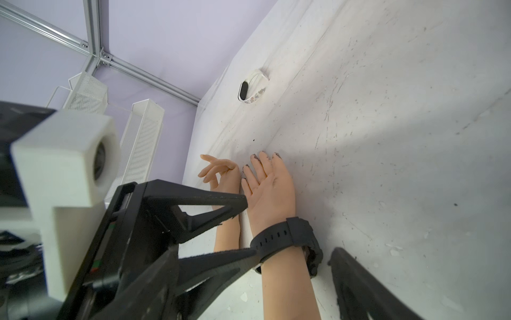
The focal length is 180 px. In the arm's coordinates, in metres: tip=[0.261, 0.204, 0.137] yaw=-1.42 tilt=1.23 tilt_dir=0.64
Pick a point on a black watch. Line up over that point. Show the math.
Black watch: at (291, 232)
Where the gripper would land: (364, 264)
Error right in the image ≈ -0.050 m
Error up in the image ≈ 0.026 m
Image right, in the arm's axes = (cos(yaw), sin(yaw)) = (cos(-1.42), sin(-1.42)) = (0.150, -0.989)
Image up, in the arm's axes = (-sin(yaw), cos(yaw)) = (0.989, 0.150)
Move = error right × image right + error up × image up = -0.050 × (0.150, -0.989) + 0.026 × (0.989, 0.150) = (0.018, 0.053) m
New position = tip + move = (0.261, 0.204) + (0.018, 0.053) = (0.279, 0.257) m
Length of the move = √(0.018² + 0.053²) = 0.056 m
Lined up before moving (within 0.02 m)? 0.056 ≥ 0.02, so no
